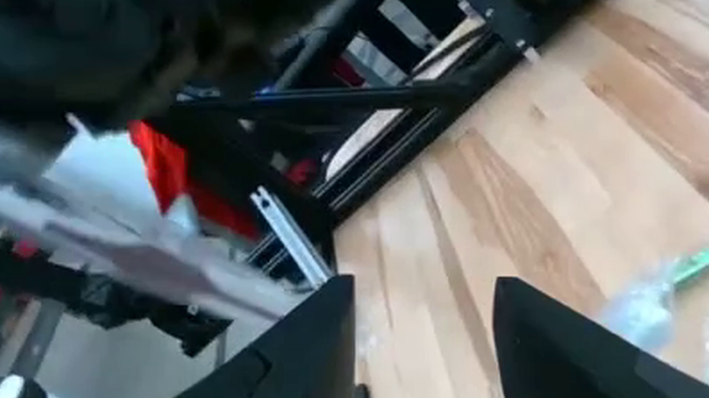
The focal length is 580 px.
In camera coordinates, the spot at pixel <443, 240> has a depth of 55 centimeters.
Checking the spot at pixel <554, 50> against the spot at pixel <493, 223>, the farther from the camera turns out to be the spot at pixel <554, 50>.
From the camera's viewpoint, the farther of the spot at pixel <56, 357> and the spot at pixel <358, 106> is the spot at pixel <56, 357>.
